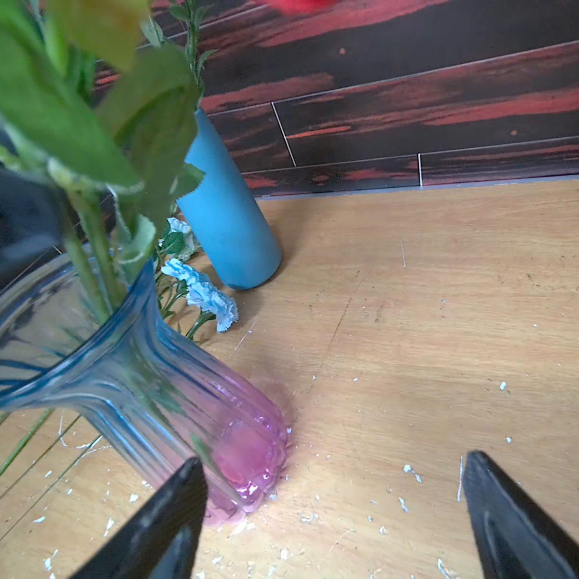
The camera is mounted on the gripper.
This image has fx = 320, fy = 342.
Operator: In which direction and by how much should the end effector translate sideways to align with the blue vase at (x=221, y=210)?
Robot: 13.5 cm to the left
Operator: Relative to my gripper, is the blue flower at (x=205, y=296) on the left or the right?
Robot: left
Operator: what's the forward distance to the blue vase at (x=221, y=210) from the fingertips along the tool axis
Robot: 33.5 cm
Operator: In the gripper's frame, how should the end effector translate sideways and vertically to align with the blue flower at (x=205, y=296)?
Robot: 15.5 cm to the left, 10.1 cm down
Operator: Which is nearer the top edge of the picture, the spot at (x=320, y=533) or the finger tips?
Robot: the finger tips
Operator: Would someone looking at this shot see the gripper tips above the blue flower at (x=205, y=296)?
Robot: no
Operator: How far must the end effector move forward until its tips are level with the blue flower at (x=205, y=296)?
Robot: 29.0 cm
